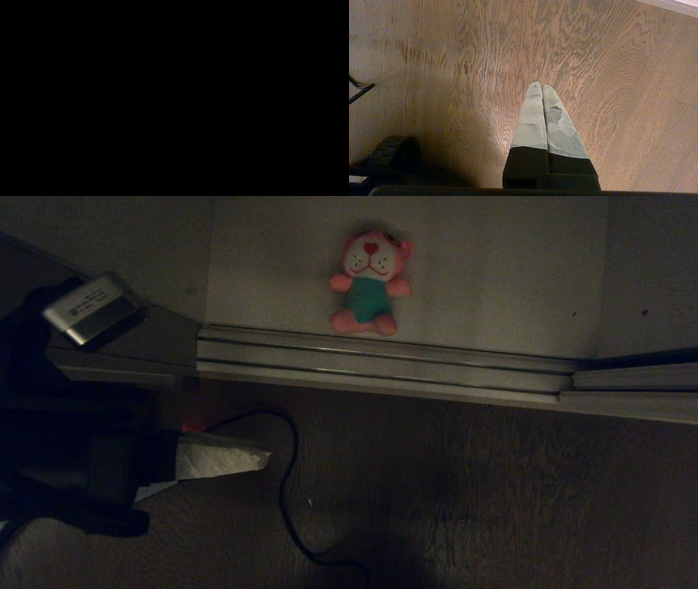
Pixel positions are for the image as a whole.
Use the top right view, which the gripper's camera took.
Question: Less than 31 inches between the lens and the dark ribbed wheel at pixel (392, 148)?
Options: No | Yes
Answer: Yes

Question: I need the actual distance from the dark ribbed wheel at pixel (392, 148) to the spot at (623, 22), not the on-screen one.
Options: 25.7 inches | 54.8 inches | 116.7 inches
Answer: 25.7 inches

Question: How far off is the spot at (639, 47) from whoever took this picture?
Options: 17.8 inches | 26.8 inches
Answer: 17.8 inches

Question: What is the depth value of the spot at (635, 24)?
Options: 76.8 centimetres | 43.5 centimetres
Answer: 43.5 centimetres

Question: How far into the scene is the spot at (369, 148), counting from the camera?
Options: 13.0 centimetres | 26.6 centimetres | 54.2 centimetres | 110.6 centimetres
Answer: 54.2 centimetres

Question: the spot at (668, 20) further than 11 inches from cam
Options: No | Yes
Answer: Yes

